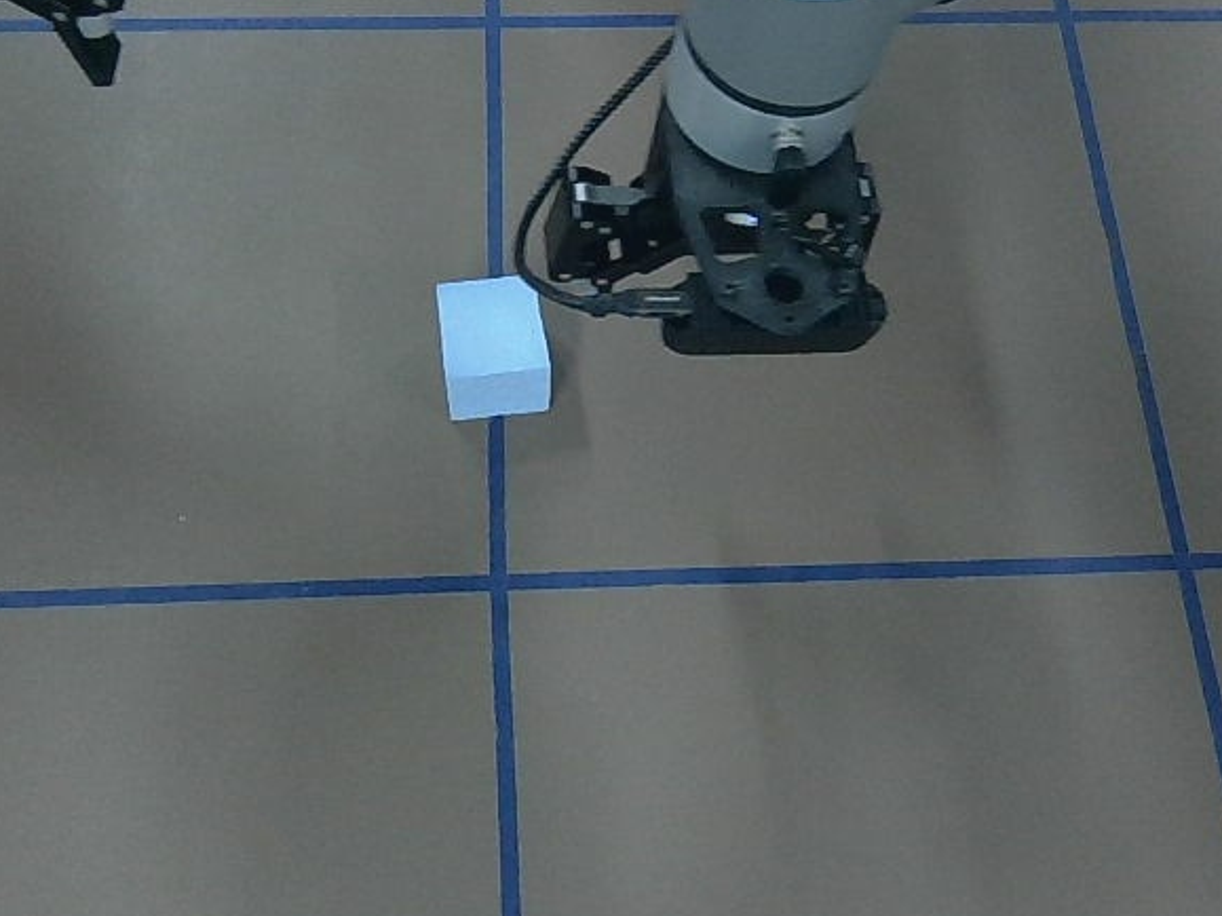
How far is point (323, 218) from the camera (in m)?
0.927
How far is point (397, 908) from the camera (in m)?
0.760
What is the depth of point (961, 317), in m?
0.921
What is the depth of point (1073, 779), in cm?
80.5
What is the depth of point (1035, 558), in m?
0.855
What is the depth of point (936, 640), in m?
0.836
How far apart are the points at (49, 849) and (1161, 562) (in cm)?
64.1
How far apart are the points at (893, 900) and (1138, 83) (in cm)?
58.0
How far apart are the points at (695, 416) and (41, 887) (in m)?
0.442
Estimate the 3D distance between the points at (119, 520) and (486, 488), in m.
0.212
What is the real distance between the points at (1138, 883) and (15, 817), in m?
0.600
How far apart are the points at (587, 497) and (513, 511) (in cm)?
4.4
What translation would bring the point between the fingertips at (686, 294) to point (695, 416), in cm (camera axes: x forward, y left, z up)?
14.7, -1.4, -6.3
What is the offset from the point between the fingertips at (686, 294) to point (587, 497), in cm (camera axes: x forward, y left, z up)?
12.0, 5.1, -11.0
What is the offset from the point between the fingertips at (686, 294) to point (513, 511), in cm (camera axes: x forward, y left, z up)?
11.6, 9.4, -11.8
